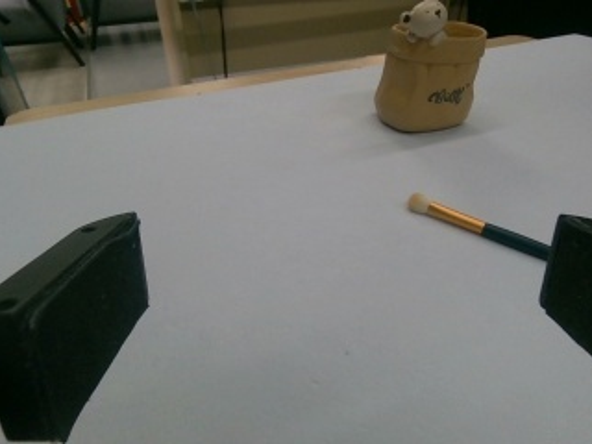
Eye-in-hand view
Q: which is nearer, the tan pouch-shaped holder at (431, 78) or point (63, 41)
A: the tan pouch-shaped holder at (431, 78)
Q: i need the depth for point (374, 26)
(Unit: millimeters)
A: 1764 mm
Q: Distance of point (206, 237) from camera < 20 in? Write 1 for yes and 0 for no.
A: 1
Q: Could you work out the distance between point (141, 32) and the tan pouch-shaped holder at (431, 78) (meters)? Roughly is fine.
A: 4.05 m
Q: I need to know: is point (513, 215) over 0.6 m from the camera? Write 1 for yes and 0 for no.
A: 0
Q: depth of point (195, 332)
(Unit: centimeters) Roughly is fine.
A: 19 cm
